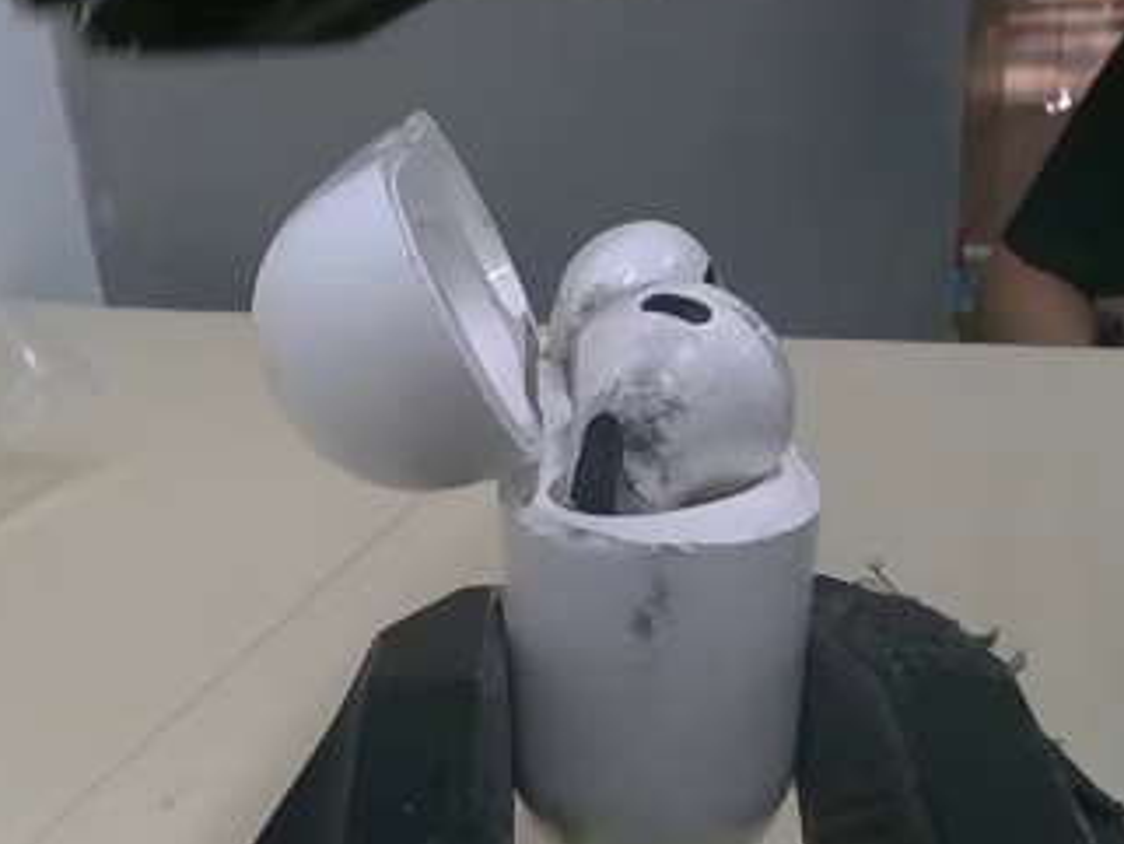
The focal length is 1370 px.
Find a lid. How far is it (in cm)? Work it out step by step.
Location: (386, 299)
Opposite edges: (325, 187), (472, 482)
Size in the image = √((472 - 325)² + (482 - 187)²) = 330 px
Physical size ≈ 2.1 cm
Depth = focal length × physical size / size in the image = 1370 × 2.1 / 330 = 8.7 cm
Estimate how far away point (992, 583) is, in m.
0.378
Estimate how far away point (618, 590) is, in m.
0.080
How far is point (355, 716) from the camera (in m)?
0.077
